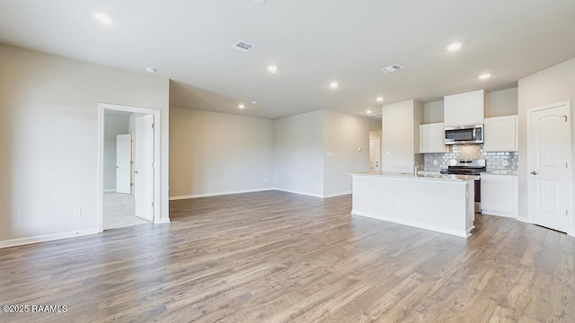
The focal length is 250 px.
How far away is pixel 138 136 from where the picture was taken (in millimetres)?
5066

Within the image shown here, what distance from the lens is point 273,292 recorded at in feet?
7.29

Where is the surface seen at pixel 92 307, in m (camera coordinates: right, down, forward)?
(-1.56, 1.17, 2.01)

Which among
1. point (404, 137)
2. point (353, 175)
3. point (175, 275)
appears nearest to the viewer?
point (175, 275)

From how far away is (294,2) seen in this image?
2.40m

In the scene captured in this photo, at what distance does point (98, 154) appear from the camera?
156 inches

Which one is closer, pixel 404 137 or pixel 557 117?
pixel 557 117

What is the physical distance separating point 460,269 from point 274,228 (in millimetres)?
2605

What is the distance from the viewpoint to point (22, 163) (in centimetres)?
348

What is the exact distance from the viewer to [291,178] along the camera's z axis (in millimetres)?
8688

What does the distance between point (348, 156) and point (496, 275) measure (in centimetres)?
591

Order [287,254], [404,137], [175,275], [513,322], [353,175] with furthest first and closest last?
[404,137] > [353,175] > [287,254] > [175,275] > [513,322]

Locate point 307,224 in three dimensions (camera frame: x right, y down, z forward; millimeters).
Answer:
(361, 1131, 4473)

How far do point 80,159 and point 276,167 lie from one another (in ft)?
20.2

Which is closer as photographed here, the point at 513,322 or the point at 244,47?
the point at 513,322

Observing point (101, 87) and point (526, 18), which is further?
point (101, 87)

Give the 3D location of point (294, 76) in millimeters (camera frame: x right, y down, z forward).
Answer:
(123, -1556, 4590)

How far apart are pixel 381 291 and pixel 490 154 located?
5.02m

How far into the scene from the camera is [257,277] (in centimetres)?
251

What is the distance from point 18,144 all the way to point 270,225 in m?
3.80

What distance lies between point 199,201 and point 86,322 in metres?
5.16

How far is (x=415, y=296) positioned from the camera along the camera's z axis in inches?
84.9

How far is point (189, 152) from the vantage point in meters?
7.50
